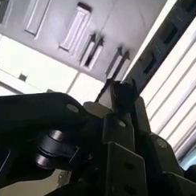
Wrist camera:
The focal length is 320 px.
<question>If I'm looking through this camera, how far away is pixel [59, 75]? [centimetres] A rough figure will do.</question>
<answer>Approx. 42 cm.</answer>
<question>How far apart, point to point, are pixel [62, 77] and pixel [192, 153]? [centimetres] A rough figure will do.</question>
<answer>Approx. 21 cm.</answer>
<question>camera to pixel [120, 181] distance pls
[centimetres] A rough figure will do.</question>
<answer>Approx. 8 cm.</answer>
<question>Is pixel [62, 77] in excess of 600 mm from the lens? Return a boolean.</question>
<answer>False</answer>
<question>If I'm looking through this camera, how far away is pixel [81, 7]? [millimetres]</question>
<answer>Approx. 368 mm.</answer>
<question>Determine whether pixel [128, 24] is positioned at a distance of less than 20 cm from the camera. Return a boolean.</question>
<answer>False</answer>
